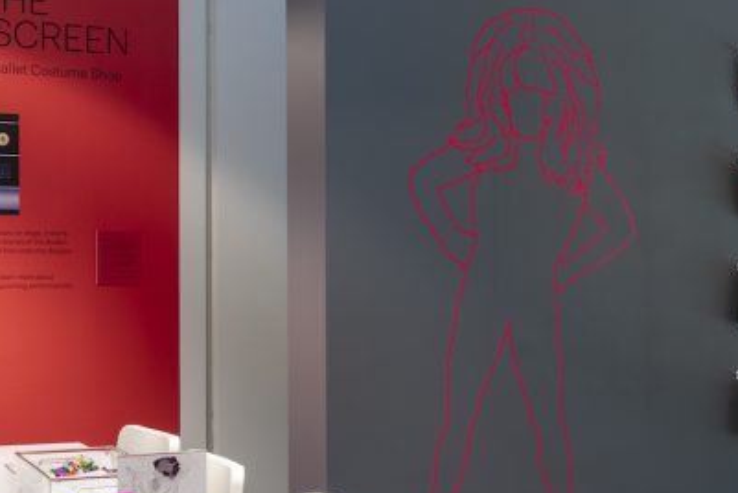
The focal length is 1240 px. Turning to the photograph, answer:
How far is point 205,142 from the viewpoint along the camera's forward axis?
586 centimetres

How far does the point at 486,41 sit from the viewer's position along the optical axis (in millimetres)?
4857

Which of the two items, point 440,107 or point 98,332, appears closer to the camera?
point 440,107

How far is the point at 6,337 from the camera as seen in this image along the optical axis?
536 centimetres

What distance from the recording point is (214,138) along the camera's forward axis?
19.3 ft

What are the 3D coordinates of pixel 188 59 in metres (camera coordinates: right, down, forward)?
(-0.85, -0.88, 5.83)

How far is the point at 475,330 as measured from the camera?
4.77 metres

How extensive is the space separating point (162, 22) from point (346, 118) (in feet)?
5.43

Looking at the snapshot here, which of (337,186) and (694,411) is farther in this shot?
(694,411)

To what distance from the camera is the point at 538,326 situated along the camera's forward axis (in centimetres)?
492

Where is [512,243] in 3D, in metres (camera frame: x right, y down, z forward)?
(0.55, -0.01, 4.87)

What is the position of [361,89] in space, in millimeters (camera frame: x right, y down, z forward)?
(-31, -569, 4543)

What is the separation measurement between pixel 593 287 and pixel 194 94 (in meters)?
2.08

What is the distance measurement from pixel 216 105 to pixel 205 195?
432 millimetres

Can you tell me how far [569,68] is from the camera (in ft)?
16.6

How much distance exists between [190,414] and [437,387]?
1596 millimetres

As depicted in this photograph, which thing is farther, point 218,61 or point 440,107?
point 218,61

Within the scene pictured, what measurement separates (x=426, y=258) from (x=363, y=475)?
0.84 metres

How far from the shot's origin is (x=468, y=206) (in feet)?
15.6

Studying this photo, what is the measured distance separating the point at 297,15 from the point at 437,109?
0.63 m

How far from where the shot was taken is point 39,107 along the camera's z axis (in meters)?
5.48
